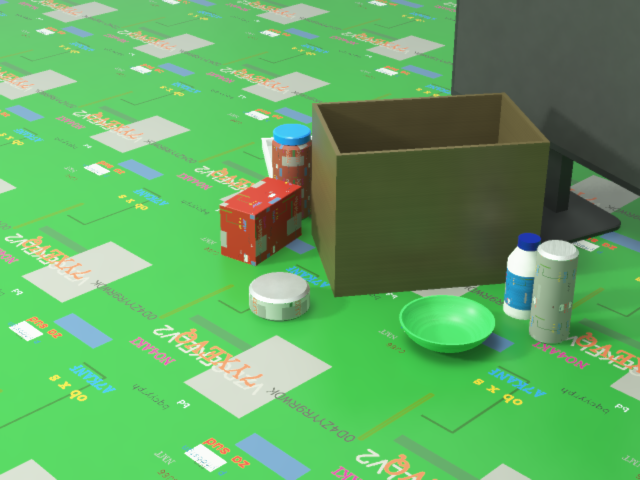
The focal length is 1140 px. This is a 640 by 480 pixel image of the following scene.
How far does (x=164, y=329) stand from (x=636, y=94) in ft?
2.429

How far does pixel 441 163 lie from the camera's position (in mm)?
1567

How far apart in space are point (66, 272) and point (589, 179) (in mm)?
915

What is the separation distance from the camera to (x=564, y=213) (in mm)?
1860

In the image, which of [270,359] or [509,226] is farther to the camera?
[509,226]

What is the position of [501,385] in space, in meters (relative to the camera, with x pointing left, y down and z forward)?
(-0.229, 0.183, 1.443)

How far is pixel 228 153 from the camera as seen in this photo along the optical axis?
2.095 meters

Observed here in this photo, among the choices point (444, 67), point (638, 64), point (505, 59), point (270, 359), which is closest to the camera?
point (270, 359)

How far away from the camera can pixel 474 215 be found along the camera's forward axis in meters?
1.613

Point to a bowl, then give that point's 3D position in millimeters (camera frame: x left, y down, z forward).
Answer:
[447, 323], at (-174, 114, 1566)

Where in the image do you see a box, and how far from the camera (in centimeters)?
(260, 220), 169.2 centimeters

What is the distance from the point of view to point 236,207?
1.698 m

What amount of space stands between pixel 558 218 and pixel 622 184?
0.172 m

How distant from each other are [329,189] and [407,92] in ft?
2.723

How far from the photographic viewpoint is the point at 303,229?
1825mm

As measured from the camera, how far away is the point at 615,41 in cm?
163.7

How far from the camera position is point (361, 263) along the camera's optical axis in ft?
5.307

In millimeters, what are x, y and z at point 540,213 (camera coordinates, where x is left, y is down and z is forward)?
(-314, -38, 1630)
